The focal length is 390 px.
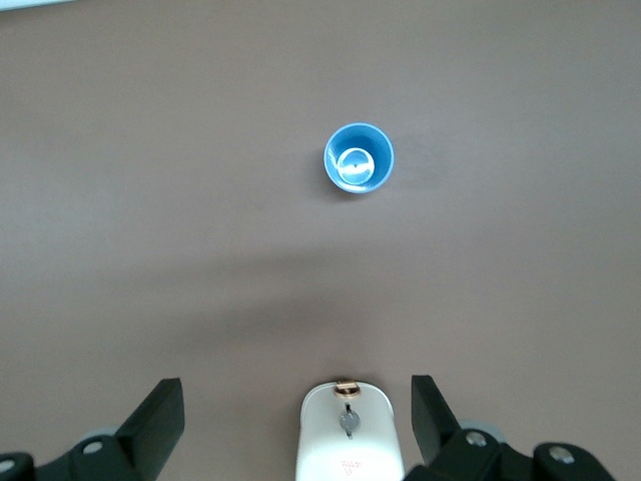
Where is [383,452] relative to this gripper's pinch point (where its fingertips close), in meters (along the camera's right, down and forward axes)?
(0.081, 0.186, 0.285)

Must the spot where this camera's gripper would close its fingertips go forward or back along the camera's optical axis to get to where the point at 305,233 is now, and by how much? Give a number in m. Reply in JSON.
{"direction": "forward", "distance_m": 0.417}

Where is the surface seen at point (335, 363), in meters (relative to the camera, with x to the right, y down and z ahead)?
(0.019, 0.187, 0.598)

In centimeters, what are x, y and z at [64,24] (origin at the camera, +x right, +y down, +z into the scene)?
(-38.3, -32.2, 56.9)

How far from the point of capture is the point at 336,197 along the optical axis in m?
0.574

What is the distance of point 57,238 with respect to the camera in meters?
0.600

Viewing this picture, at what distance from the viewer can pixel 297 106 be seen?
22.21 inches

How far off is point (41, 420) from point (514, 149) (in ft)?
2.807

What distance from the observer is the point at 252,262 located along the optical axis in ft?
1.931

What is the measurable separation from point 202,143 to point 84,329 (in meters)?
0.351

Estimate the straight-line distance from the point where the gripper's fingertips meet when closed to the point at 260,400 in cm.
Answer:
49.2

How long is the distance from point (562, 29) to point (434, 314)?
1.445ft

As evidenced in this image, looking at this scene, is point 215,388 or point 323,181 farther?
point 215,388

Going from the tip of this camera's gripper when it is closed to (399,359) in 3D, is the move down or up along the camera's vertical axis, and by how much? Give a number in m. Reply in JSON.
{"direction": "down", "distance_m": 0.119}

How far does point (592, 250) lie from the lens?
562 mm

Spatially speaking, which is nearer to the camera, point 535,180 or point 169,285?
point 535,180

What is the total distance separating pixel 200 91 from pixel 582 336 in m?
0.674

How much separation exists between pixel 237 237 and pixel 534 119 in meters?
0.464

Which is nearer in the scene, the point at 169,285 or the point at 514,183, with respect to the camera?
the point at 514,183

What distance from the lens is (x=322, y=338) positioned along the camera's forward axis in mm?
595

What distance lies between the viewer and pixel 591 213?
1.827 feet

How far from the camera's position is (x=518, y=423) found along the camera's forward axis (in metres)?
0.592

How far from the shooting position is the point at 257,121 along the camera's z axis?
569mm

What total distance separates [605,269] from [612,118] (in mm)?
215

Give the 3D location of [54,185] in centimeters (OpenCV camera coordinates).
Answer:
(-41.4, -8.7, 59.2)
